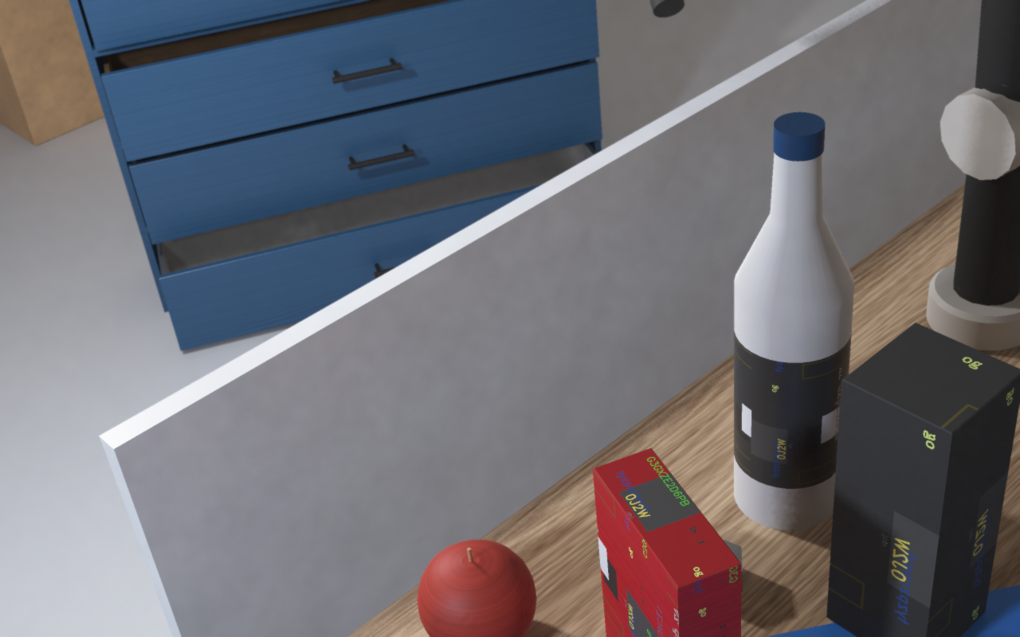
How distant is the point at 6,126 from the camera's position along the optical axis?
3145mm

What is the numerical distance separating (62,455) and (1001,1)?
1.680 m

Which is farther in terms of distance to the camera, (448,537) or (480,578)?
(448,537)

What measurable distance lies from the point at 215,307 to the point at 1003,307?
153.3cm

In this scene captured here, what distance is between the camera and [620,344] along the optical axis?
4.164 ft

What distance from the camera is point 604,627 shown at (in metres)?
0.886

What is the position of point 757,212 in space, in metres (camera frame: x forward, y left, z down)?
(1.347, -0.249, -0.106)

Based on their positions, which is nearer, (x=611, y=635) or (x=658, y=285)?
(x=611, y=635)

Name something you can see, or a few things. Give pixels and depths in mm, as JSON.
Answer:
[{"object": "bottle", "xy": [790, 343], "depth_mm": 845}]

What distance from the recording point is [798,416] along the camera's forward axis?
0.879 meters

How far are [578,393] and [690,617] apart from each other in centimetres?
56.6

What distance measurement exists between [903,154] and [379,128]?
1053 mm

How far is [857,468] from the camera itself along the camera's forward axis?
782 mm

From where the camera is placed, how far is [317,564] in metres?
1.092

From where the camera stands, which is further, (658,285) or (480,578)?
(658,285)

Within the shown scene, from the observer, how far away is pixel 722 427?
40.76 inches

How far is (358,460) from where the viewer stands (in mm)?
1078

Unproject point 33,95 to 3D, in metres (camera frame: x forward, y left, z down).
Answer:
(3.007, 1.072, -0.501)
